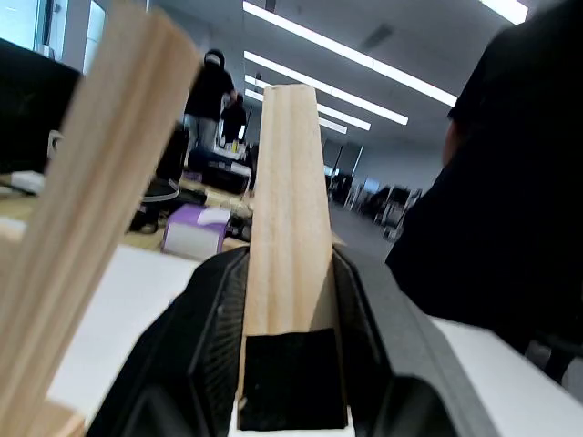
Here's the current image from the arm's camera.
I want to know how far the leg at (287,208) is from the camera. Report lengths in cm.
10.9 centimetres

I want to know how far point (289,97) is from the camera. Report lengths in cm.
14.4 centimetres

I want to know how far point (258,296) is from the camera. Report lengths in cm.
8.8 centimetres

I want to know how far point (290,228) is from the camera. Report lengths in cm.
10.3 centimetres

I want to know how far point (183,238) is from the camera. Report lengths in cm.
49.2 centimetres

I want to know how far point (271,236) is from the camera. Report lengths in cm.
10.2 centimetres

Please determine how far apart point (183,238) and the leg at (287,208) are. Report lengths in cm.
42.8 centimetres

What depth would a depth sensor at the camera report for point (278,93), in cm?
14.7 centimetres

